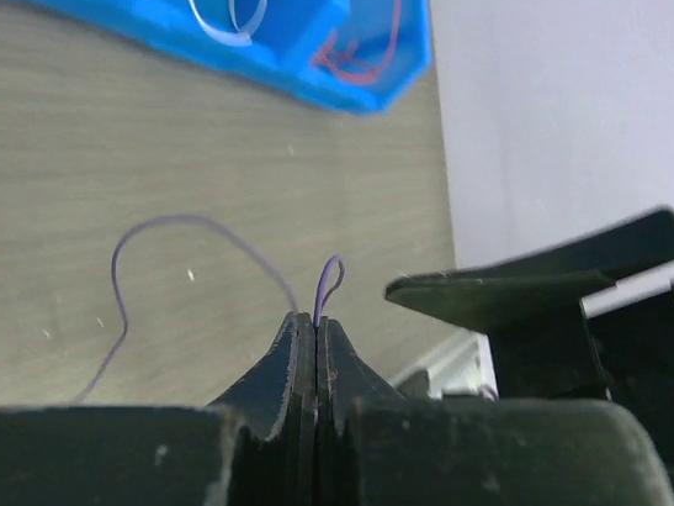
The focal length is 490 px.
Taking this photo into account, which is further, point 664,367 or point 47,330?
point 47,330

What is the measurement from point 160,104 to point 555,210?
590mm

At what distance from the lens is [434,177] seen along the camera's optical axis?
0.751m

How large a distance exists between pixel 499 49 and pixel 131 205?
0.627m

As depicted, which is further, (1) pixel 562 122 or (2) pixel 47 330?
(1) pixel 562 122

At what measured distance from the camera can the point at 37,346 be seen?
11.26 inches

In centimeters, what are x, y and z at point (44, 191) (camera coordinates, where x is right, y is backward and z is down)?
(-18.1, -29.5, -3.8)

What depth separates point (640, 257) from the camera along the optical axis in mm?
195

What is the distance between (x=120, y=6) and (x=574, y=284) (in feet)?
0.950

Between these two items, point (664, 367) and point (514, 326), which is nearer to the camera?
point (664, 367)

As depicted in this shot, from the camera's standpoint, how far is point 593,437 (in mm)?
33

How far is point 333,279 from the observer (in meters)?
0.530

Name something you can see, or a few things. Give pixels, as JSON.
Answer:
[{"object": "purple cable", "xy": [175, 217]}]

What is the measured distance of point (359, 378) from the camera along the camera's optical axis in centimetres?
9.2

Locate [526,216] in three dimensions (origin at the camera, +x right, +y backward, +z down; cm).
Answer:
(29.3, -75.6, -5.6)

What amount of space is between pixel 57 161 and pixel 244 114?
177mm

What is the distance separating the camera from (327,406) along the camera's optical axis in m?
0.077

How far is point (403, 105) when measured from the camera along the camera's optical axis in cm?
67.8
